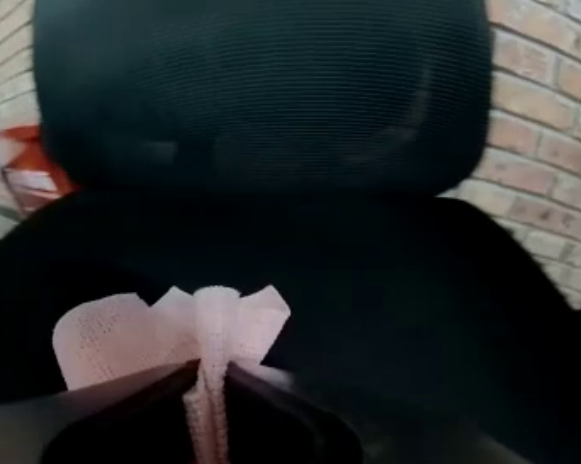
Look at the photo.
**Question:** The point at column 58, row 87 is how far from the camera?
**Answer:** Maybe 15 cm.

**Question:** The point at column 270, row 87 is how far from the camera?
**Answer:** Maybe 19 cm.

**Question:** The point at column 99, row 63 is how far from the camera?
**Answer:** Maybe 15 cm.

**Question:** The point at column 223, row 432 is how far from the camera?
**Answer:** Maybe 9 cm.

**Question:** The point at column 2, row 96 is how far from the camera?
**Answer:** Maybe 43 cm.

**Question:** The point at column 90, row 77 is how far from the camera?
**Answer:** Maybe 16 cm.

